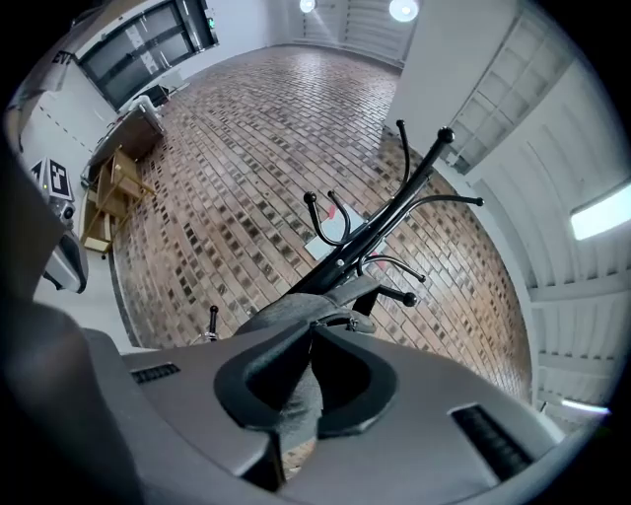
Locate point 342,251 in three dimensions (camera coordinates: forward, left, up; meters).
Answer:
(0.269, -0.051, 0.000)

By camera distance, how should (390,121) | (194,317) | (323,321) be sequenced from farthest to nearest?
(390,121) > (194,317) > (323,321)

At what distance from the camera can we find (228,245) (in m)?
0.674

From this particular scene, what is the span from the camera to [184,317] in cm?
59.0

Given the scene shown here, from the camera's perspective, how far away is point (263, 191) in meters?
0.737

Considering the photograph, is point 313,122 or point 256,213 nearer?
point 256,213

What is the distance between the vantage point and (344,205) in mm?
718

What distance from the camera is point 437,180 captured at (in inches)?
30.01

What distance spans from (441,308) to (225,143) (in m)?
1.680

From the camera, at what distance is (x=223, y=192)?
73.9 cm

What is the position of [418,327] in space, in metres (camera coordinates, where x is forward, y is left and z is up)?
(0.579, -0.495, -0.366)

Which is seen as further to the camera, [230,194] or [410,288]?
[230,194]

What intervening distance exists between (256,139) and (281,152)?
0.246 meters

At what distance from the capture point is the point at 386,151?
81.0cm

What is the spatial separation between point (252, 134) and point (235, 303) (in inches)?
42.75

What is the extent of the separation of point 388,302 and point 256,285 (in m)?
0.599

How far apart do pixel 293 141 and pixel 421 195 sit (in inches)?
33.57

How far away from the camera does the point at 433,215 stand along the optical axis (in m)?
0.707

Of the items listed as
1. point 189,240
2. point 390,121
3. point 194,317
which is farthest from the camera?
point 390,121

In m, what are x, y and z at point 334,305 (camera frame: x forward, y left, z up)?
(0.150, -0.021, -0.057)

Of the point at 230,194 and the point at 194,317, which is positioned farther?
the point at 230,194

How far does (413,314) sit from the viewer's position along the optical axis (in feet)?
1.953

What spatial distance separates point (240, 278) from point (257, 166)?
642 mm
